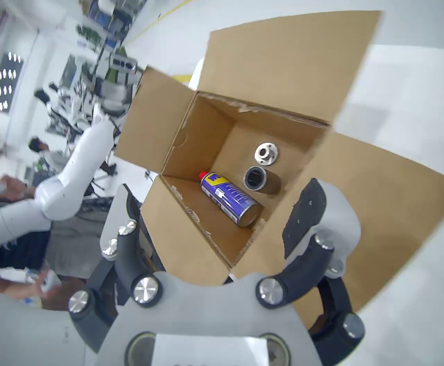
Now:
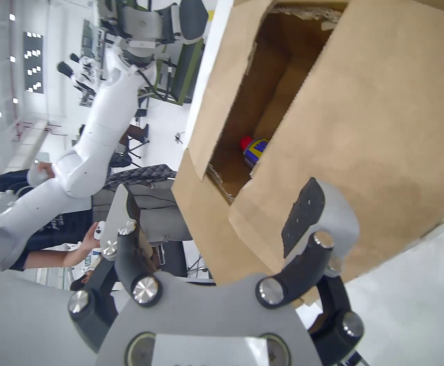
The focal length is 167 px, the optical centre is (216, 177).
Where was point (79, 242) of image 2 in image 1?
[26, 268]
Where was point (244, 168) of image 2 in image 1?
[201, 193]
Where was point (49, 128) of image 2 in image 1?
[5, 150]
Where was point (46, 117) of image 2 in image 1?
[4, 138]
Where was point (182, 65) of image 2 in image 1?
hidden
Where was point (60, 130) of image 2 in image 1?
[16, 154]
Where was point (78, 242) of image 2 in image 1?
[25, 267]
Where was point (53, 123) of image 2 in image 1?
[10, 145]
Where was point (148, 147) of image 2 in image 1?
[113, 180]
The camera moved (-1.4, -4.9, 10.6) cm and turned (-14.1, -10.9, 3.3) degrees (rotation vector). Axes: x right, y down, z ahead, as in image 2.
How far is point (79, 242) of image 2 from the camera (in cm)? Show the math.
Match in image 1: (26, 268)
Lens distortion: too large to triangulate
Depth by eye ≈ 66.7 cm
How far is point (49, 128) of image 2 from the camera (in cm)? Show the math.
Match in image 1: (5, 150)
Lens distortion: too large to triangulate
Depth by eye ≈ 474.6 cm
